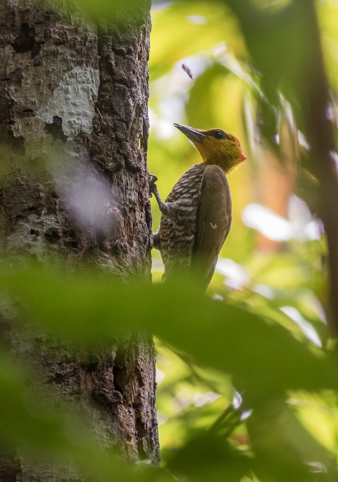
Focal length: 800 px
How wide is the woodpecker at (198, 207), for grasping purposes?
2.1 inches.

